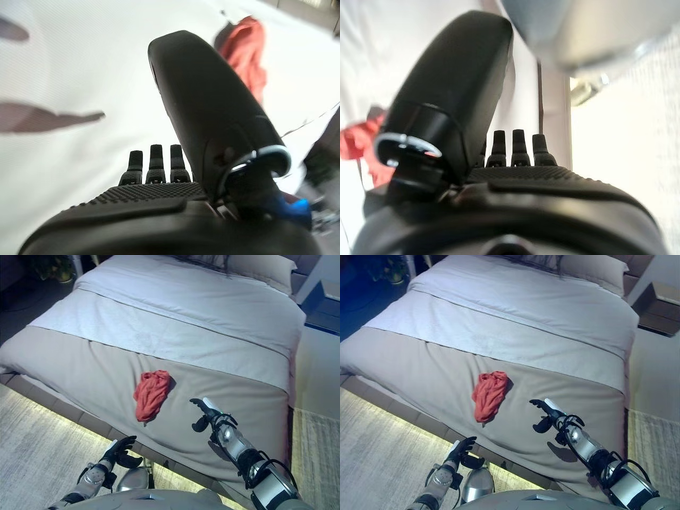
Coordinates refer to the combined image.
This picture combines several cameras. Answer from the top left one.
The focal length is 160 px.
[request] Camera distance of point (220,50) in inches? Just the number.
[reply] 11.8
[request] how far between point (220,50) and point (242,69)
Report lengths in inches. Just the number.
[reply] 2.3
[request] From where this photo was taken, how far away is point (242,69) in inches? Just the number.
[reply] 12.1
